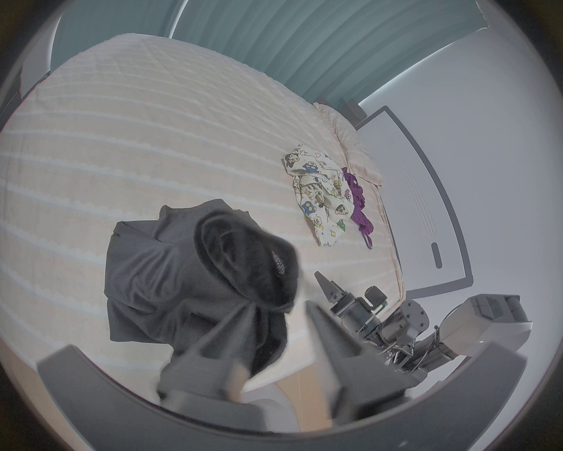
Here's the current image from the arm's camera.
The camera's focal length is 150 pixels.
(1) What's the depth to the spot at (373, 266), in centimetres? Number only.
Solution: 61.5
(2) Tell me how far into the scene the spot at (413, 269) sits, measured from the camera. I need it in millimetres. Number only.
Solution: 734
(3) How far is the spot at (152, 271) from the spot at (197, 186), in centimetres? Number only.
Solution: 18.2
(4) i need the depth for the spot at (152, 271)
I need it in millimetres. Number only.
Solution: 167
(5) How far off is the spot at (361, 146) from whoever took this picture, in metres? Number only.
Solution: 0.978
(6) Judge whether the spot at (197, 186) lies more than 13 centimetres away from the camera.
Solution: yes
